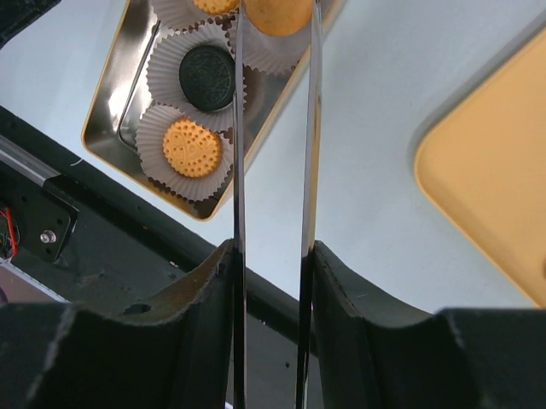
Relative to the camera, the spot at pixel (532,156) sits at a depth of 9 in.
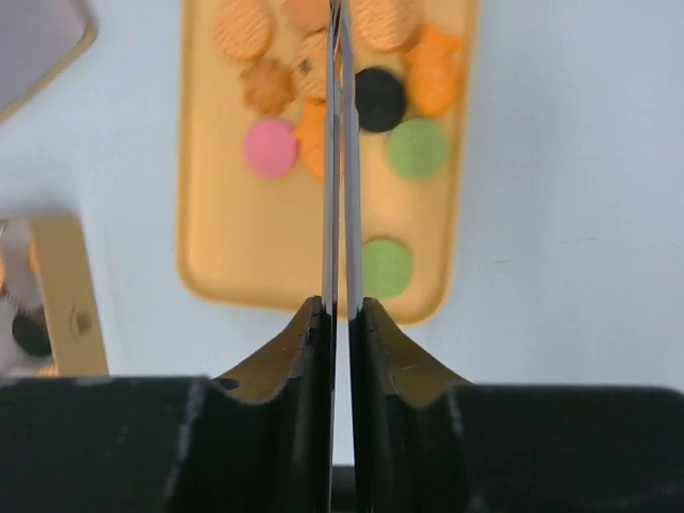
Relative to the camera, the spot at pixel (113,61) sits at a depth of 14 in.
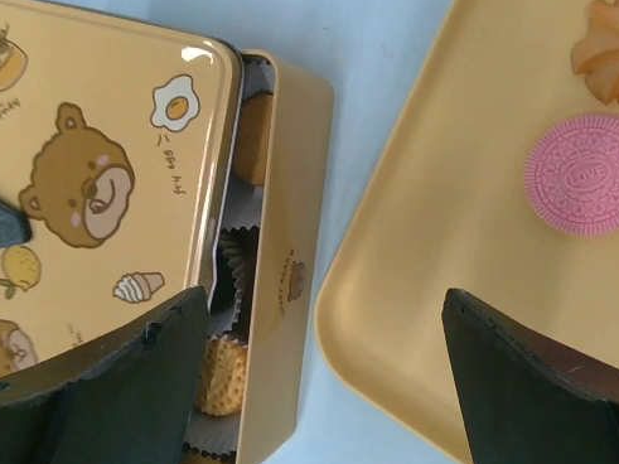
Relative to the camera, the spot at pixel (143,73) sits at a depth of 7 in.
